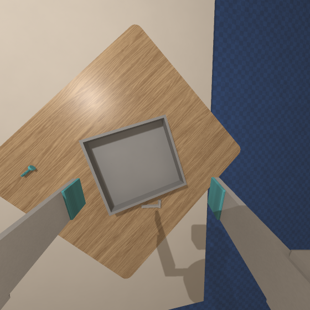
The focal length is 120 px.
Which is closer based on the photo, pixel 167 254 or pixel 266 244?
pixel 266 244

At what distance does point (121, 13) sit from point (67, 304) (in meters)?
0.70

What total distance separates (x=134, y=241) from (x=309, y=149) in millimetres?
2026

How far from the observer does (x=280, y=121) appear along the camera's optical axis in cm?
121.3

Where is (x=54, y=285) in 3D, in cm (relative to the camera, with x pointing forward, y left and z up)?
(28.5, 23.9, -31.2)

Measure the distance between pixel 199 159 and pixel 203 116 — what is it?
115 millimetres

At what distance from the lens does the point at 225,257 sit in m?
1.21

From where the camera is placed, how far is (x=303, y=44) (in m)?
1.20

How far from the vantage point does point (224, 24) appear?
103.5 cm

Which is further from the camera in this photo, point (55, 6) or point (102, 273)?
point (102, 273)

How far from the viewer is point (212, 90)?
105.8 cm

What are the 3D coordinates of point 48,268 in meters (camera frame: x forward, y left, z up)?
(0.279, 0.250, -0.264)

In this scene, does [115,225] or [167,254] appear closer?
[115,225]

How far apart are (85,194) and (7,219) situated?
0.533ft

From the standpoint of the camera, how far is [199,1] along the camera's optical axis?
298 mm

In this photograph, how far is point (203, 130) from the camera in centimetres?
32.4

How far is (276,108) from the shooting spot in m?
1.19
